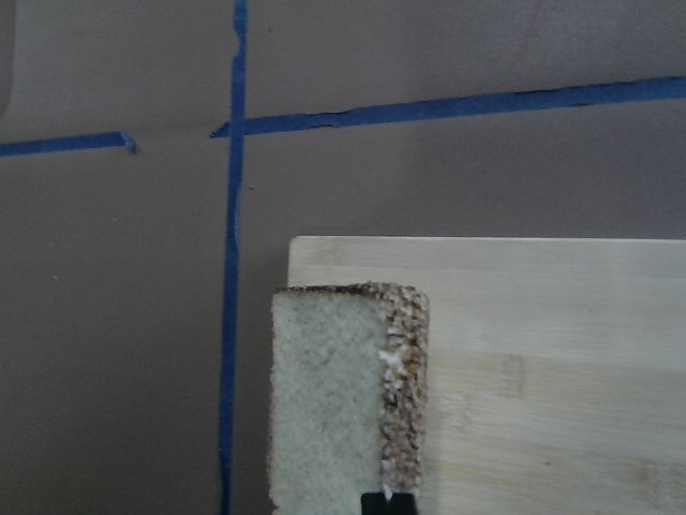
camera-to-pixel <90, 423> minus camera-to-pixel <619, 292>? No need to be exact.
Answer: Close to 4 inches.
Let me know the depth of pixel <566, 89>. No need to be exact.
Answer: Around 10 inches.
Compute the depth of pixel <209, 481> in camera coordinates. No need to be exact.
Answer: Roughly 12 inches.
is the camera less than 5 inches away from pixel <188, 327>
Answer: Nope
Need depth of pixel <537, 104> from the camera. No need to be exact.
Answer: Roughly 10 inches from the viewpoint.
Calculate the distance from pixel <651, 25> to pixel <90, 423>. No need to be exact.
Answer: Looks like 16 inches.
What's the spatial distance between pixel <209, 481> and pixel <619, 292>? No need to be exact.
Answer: Approximately 10 inches.
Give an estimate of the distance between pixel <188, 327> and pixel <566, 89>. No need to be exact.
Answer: About 10 inches apart.
